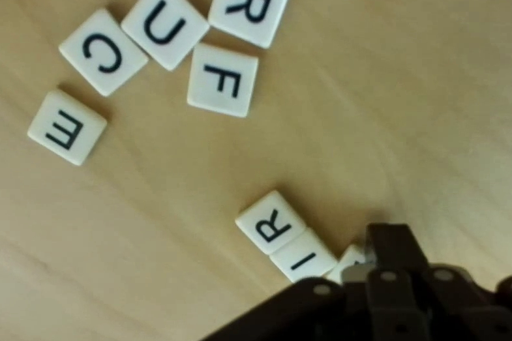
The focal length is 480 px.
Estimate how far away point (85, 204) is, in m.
0.166
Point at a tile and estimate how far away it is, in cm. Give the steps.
Position in the image: (100, 51)
Opposite edges: (80, 73), (125, 34)
Size in the image = √((125 - 80)² + (73 - 34)²) = 60 px
Physical size ≈ 1.8 cm
Depth = focal length × physical size / size in the image = 480 × 1.8 / 60 = 14.4 cm
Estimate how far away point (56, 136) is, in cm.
15.1
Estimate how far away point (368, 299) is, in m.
0.117
